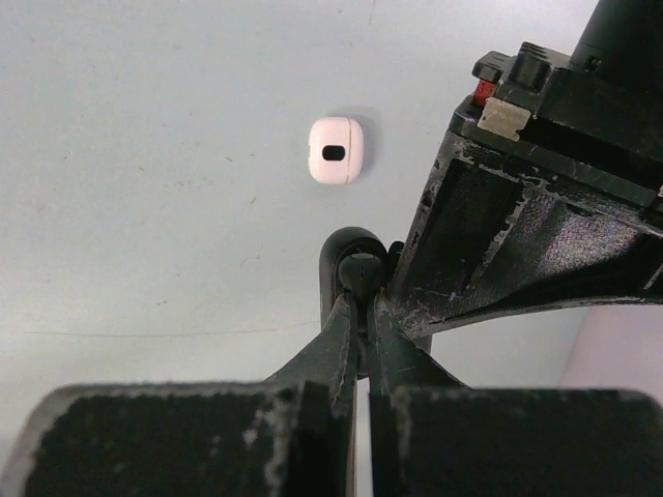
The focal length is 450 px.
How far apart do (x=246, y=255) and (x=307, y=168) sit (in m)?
0.089

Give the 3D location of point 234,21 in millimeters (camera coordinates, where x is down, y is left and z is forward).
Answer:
(-162, 68, 322)

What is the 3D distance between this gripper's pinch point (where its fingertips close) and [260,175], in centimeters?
23.8

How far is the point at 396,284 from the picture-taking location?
147 mm

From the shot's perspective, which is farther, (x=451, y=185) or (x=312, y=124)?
(x=312, y=124)

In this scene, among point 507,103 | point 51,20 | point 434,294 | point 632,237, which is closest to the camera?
point 507,103

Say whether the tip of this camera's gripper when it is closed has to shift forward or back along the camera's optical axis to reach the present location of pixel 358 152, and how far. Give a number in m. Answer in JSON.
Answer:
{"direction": "forward", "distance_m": 0.215}

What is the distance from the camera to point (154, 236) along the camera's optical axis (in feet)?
1.157

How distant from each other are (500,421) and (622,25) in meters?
0.104

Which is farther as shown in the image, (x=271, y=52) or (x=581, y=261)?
(x=271, y=52)

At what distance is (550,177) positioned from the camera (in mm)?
100

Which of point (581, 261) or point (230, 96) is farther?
point (230, 96)

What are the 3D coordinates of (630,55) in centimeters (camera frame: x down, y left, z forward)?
(-4.3, -6.6, 9.3)

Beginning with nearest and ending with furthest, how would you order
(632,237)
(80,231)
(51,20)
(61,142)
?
(632,237), (51,20), (61,142), (80,231)

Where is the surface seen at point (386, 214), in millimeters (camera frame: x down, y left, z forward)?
(-31, -53, 415)

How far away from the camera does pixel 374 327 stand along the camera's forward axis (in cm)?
10.8

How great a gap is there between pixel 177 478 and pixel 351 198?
373 millimetres

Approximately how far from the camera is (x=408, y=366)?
0.084 metres

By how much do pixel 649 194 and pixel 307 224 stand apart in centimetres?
31.2

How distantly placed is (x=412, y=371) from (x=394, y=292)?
0.225 feet

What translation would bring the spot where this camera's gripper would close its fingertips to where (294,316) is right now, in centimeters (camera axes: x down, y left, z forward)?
(4.5, 4.5, 26.9)

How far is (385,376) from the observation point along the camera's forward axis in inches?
3.13

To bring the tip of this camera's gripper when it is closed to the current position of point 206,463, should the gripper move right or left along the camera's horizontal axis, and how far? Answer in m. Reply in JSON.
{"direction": "left", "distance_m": 0.020}

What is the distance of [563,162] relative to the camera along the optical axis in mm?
97

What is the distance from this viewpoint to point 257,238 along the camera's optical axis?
0.381m

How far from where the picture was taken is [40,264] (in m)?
0.332

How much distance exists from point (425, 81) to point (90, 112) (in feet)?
0.857
